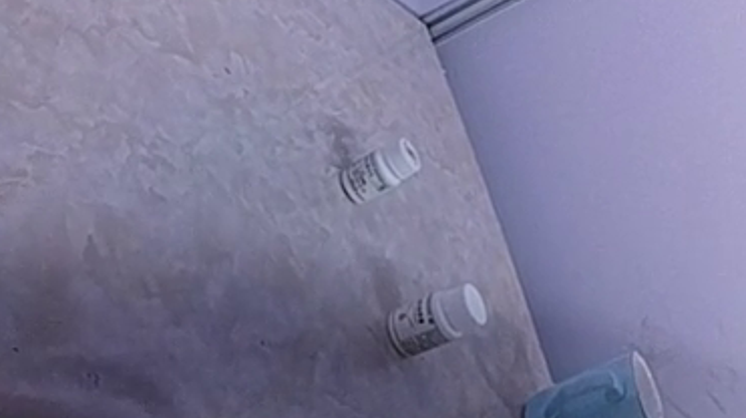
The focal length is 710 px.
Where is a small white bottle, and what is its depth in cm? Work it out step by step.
Pixel: (443, 316)
Endpoints: (391, 335), (484, 302)
Size in the image = sqrt((484 - 391)^2 + (335 - 302)^2) = 99 px
Real size: about 6.5 cm
Depth = focal length * real size / size in the image = 710 * 6.5 / 99 = 46.6 cm
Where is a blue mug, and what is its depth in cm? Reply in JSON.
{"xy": [604, 414], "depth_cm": 56.2}
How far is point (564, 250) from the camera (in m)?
0.805
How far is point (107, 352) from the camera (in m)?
0.270
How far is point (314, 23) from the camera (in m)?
0.544
